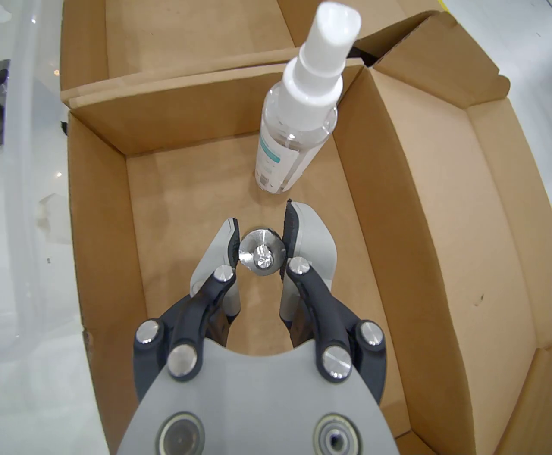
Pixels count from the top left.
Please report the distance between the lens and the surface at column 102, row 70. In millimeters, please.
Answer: The depth is 191 mm.
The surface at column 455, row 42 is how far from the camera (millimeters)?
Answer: 146 mm or so.
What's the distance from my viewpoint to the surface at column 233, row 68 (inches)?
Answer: That's 5.6 in.
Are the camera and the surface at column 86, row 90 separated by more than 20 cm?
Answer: Nope
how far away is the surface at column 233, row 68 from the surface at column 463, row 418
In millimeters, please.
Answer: About 299 mm.
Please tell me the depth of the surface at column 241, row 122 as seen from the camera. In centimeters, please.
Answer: Around 18.6 cm.
